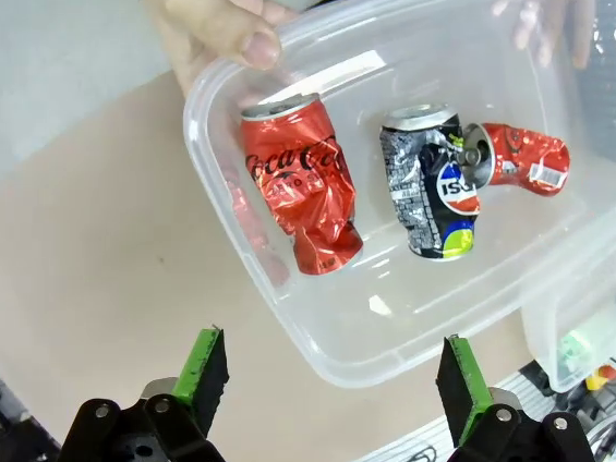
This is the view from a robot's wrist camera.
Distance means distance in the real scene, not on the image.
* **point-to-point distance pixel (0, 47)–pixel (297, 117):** 133.1 cm
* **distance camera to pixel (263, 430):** 50.2 cm
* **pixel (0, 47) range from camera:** 91.4 cm
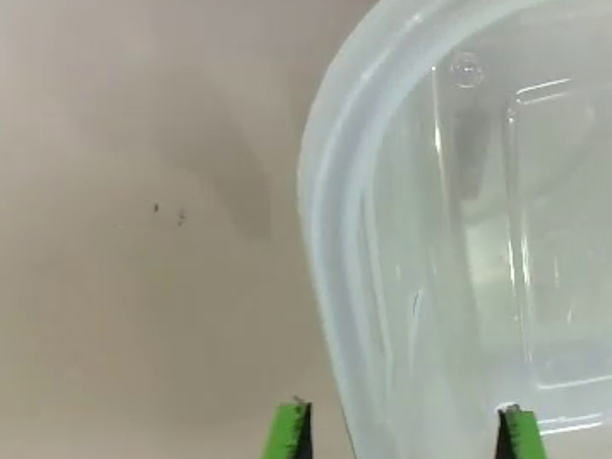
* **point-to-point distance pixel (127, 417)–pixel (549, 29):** 20.1 cm
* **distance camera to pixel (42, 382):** 22.6 cm
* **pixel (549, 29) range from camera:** 15.6 cm
